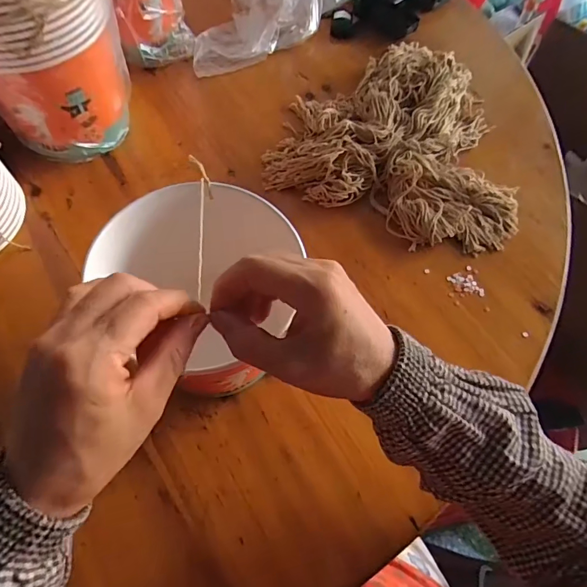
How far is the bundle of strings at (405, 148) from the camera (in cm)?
55.4
